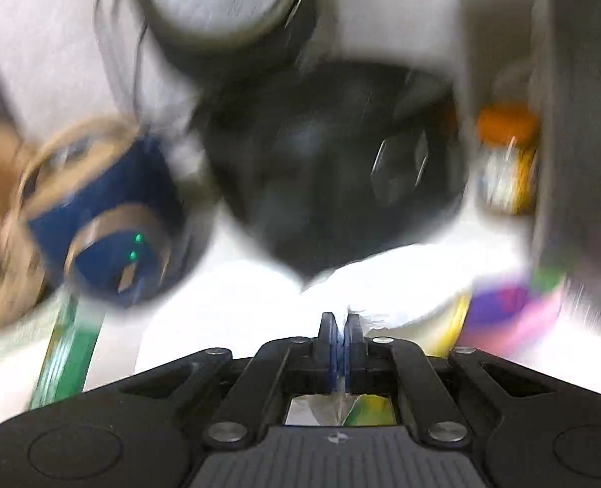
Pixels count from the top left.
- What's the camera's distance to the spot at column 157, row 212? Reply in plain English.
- The distance between the lens and the spot at column 157, row 212 is 40.1 cm.
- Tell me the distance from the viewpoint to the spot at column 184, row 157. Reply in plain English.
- From the viewpoint of this photo, the spot at column 184, row 157 is 59.2 cm away.
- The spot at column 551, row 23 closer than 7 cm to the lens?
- nope
